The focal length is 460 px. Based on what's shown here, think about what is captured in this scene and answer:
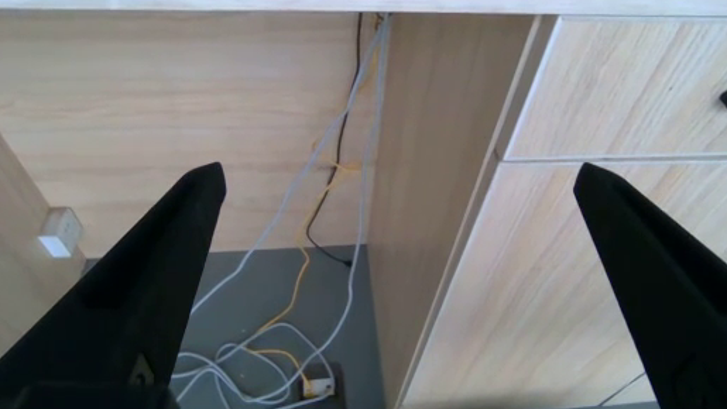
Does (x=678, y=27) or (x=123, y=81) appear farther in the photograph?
(x=123, y=81)

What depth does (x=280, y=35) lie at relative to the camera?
0.814 meters

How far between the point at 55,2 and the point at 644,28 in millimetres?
340

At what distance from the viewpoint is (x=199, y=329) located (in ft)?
3.738

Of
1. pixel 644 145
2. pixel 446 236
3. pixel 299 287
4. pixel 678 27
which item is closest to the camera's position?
pixel 678 27

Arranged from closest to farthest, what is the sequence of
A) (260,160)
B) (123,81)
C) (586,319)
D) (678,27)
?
(678,27) < (586,319) < (123,81) < (260,160)

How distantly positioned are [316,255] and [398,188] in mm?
548

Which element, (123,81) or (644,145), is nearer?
(644,145)

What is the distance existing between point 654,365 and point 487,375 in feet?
2.390

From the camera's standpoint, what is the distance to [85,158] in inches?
38.78

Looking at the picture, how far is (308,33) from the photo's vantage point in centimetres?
81.2

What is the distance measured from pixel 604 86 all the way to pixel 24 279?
1112mm

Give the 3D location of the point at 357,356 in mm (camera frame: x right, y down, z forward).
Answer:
(-13, 362, 1112)

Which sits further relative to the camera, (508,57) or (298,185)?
(298,185)

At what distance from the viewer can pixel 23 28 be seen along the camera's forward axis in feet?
2.527

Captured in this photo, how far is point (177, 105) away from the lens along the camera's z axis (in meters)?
0.906

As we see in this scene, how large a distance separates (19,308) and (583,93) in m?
1.097

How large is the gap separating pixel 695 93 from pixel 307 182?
84.3 cm

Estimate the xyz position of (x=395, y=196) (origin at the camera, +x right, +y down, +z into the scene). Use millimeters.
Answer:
(57, -11, 806)

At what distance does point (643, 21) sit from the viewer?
0.287 meters

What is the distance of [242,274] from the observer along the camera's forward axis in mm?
1227

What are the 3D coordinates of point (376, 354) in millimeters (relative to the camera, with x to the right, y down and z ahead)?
(31, 360, 1115)

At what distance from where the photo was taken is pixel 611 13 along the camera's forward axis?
27.9 cm
